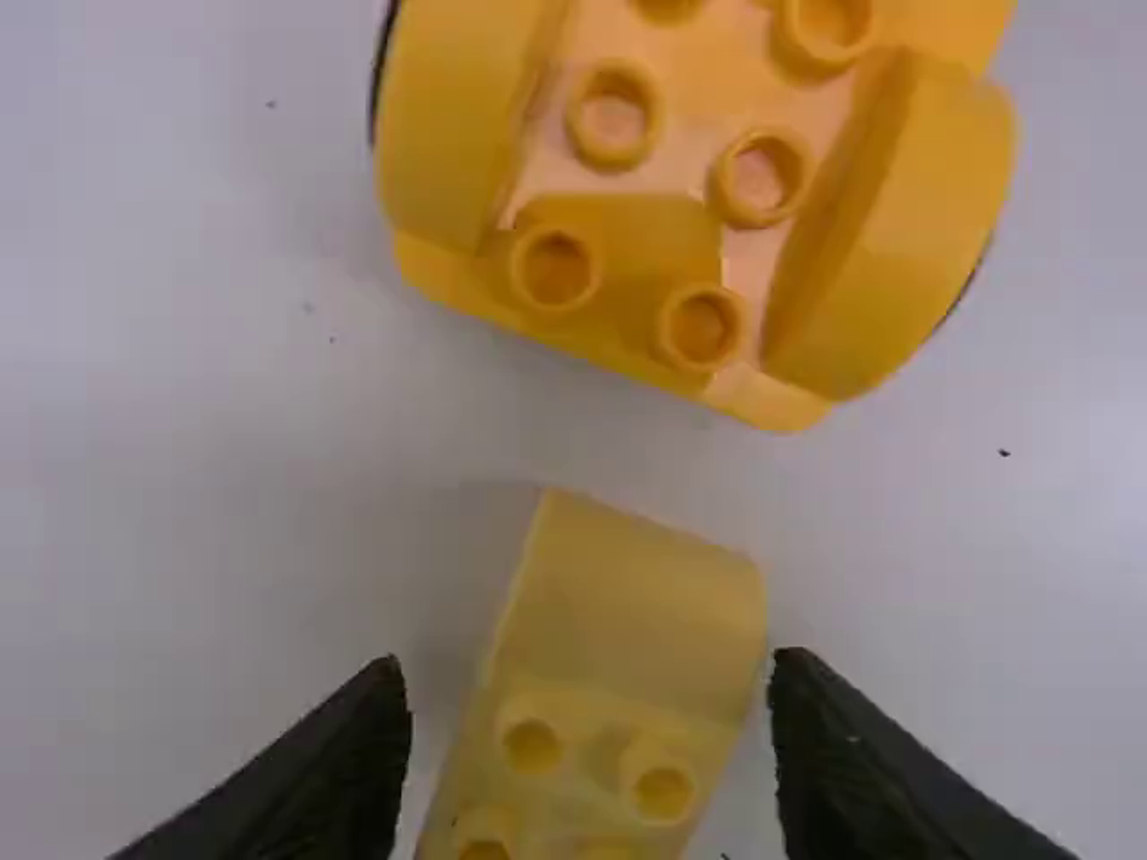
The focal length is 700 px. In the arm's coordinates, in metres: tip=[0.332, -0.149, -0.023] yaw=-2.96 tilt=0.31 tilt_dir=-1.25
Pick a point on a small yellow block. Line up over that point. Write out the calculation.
Small yellow block: at (629, 617)
Where the gripper would land: (592, 690)
Gap right in the picture ≈ 0.005 m
Gap up in the picture ≈ 0.013 m
Picture right, in the arm's axes = (cos(yaw), sin(yaw)) = (cos(-2.96), sin(-2.96)) = (-0.984, -0.181)
Picture up, in the arm's axes = (-sin(yaw), cos(yaw)) = (0.181, -0.984)
Move = gap right * picture right + gap up * picture up = 0.005 * (-0.984, -0.181) + 0.013 * (0.181, -0.984) = (-0.003, -0.014) m
Target = tip + move = (0.332, -0.149) + (-0.003, -0.014) = (0.329, -0.163) m
Distance to move = sqrt((-0.003)^2 + (-0.014)^2) = 0.014 m
Already lined up (within 0.02 m)? 0.014 < 0.02, so yes
